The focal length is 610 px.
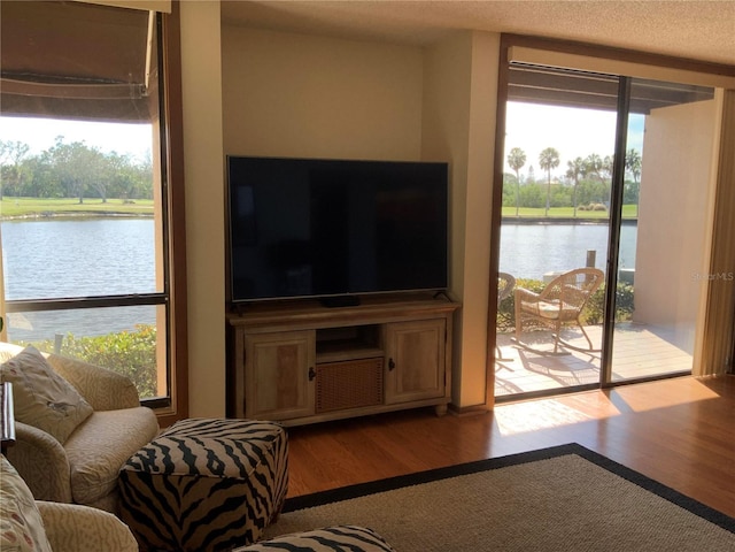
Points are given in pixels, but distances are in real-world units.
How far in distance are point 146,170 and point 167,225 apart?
0.98 ft

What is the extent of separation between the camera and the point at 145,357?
129 inches

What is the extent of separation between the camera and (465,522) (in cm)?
265

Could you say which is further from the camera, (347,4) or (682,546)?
(347,4)

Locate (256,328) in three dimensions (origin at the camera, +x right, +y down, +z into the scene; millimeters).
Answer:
(-618, 291, 3426)

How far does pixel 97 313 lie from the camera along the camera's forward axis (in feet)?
10.3

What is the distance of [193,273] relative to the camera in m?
3.24

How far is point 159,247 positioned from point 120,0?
120 centimetres

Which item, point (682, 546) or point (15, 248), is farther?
point (15, 248)

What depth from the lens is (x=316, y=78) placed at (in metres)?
3.91

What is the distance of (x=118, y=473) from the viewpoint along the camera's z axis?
226cm

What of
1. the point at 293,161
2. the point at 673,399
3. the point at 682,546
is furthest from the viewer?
the point at 673,399

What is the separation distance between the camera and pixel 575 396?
14.6ft

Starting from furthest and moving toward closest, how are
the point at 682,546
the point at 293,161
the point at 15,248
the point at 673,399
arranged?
the point at 673,399 > the point at 293,161 > the point at 15,248 > the point at 682,546

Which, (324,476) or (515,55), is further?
(515,55)

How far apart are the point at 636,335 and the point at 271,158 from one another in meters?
3.15

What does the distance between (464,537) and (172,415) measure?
1659 millimetres

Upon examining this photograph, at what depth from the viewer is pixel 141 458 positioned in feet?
7.54

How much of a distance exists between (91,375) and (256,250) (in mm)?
1129

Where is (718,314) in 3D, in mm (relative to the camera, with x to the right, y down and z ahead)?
(2826, 310, 4949)

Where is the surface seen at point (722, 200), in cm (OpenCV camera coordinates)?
(278, -59, 480)

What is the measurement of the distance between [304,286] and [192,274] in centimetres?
68

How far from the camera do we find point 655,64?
432 cm
